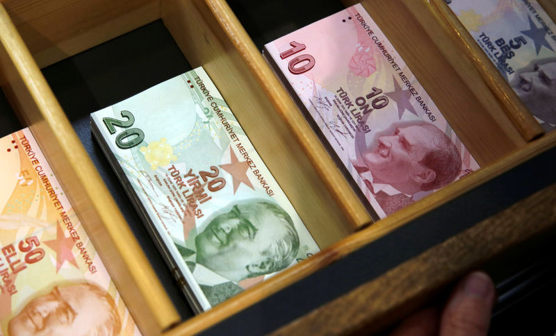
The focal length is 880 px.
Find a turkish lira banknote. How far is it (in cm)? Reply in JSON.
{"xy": [201, 188], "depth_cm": 48.2}
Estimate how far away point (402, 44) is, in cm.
52.0
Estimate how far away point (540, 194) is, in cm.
40.8
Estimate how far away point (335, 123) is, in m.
0.504
